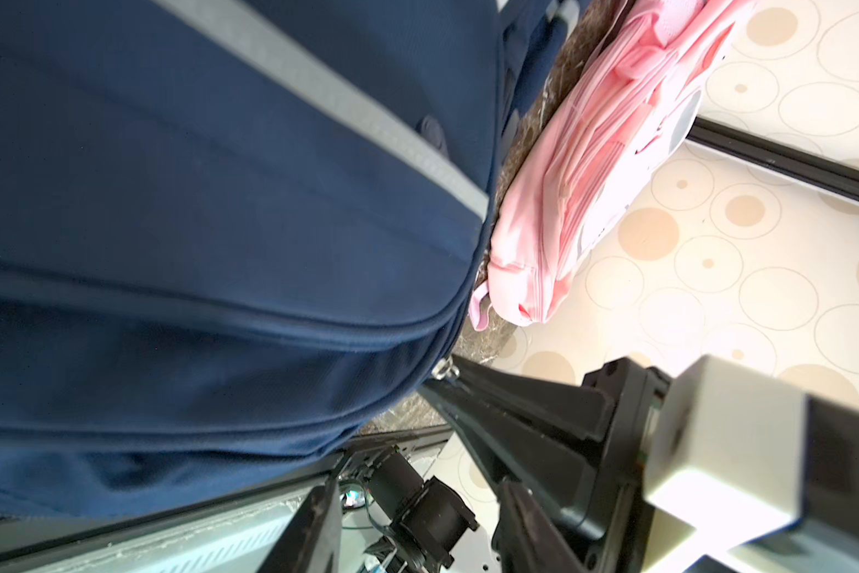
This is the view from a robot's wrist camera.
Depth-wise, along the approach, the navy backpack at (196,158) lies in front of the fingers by 7mm.
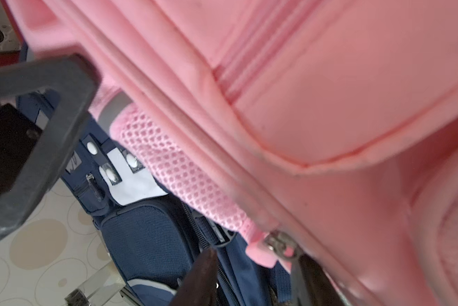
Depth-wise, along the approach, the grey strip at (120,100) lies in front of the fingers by 21mm.
